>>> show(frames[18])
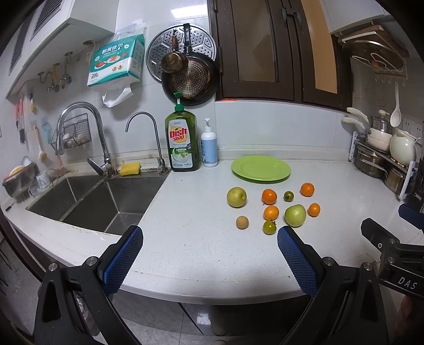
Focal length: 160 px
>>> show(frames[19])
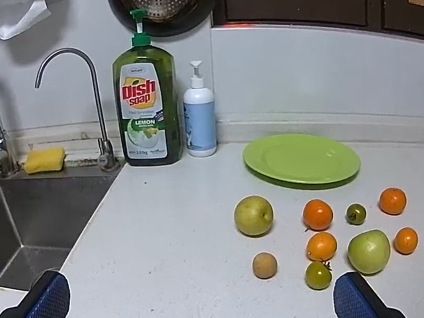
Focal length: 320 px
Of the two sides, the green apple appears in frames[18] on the right.
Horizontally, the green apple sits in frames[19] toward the right.
